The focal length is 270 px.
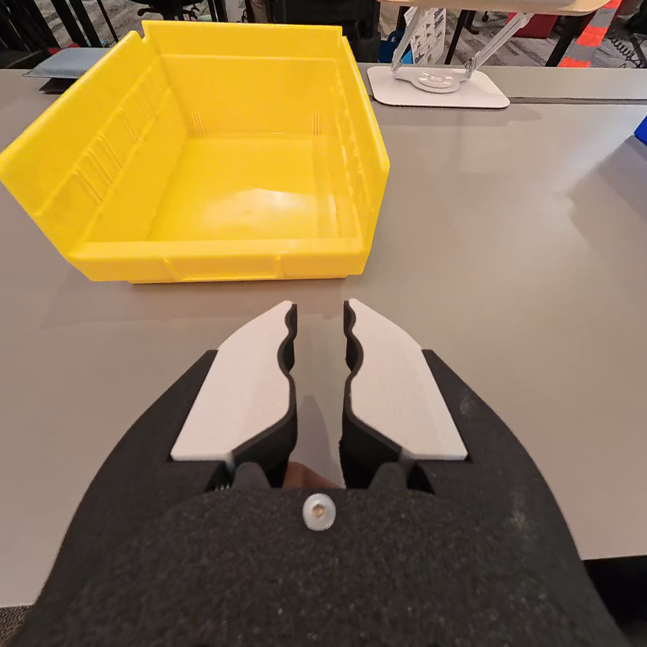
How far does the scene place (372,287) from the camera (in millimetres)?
238

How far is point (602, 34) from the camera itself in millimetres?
1298

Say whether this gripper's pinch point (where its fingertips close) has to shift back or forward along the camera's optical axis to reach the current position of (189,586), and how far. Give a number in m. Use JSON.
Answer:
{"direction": "back", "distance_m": 0.103}

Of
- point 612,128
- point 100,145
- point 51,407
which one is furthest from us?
point 612,128

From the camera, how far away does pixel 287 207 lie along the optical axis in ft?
0.948

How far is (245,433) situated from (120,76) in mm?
337

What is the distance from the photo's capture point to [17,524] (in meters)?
0.146

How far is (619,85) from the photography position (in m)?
0.514

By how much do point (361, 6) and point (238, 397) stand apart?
1.957m

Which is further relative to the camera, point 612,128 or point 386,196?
point 612,128

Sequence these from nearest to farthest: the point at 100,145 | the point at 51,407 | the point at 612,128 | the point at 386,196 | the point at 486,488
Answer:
the point at 486,488
the point at 51,407
the point at 100,145
the point at 386,196
the point at 612,128

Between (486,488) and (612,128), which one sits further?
(612,128)

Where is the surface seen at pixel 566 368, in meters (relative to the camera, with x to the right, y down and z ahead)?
(0.182, 0.034, 0.203)

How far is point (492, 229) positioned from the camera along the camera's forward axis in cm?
28.5

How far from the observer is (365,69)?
0.516 m

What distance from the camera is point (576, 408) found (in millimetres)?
188

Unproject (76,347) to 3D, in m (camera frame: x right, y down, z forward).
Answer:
(-0.182, 0.018, 0.200)

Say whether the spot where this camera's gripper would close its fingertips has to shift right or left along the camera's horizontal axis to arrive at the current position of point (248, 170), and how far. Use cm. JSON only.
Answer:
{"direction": "left", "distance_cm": 8.8}

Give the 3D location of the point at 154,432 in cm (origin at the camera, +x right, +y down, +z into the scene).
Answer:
(-4.2, 2.7, 6.7)

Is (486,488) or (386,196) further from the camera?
(386,196)

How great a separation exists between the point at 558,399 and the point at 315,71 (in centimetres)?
41.3

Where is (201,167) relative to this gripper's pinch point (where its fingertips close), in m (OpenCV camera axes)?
(-0.144, -0.177, 0.180)

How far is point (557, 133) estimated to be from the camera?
0.403 m

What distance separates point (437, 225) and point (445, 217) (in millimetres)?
18

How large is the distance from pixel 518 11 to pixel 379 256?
1.302ft

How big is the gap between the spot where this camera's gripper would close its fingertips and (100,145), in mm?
223

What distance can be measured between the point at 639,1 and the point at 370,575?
5.565 m
